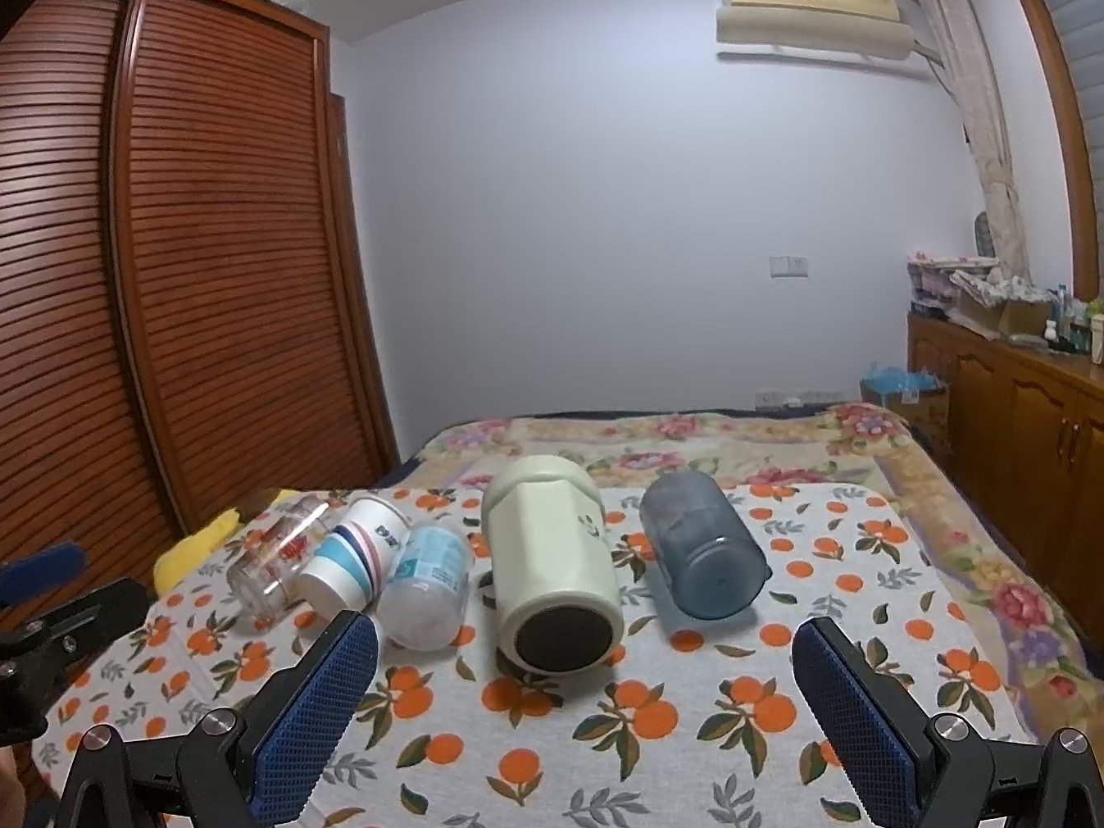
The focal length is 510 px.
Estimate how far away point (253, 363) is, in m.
0.938
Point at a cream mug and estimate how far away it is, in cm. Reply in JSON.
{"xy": [554, 568], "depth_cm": 26.6}
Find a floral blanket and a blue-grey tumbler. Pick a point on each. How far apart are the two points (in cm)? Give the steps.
Floral blanket: pixel (763, 437), depth ≈ 130.0 cm
Blue-grey tumbler: pixel (701, 548), depth ≈ 29.7 cm
Offset in the image plane ≈ 43.0 cm
Depth offset = 130.0 - 29.7 = 100.3 cm
Straight-line distance = √(offset in the image plane² + depth offset²) = √(43.0² + 100.3²) = 109.1 cm
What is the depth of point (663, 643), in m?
0.299
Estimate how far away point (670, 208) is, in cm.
192.4
